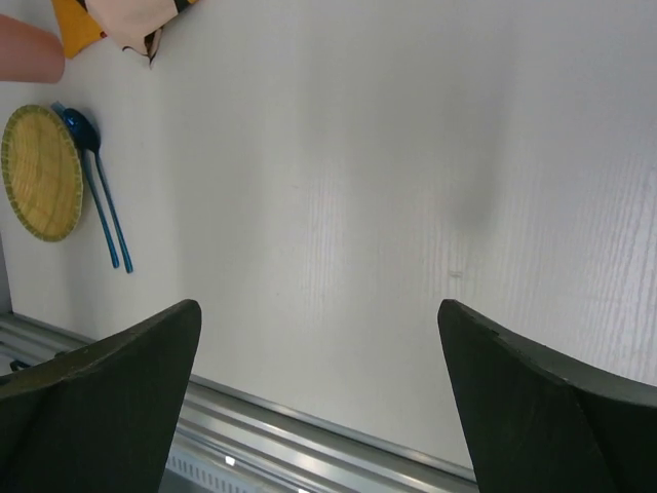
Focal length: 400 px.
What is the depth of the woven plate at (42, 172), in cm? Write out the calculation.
Real size ≈ 17.6 cm
Edges: (34, 105), (49, 240)
Size in the image = √((49 - 34)² + (240 - 105)²) = 136 px
Distance from the camera = focal length · real size / size in the image = 400 · 17.6 / 136 = 51.8 cm
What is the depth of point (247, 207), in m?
0.403
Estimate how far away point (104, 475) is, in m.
0.085
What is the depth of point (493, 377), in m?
0.103
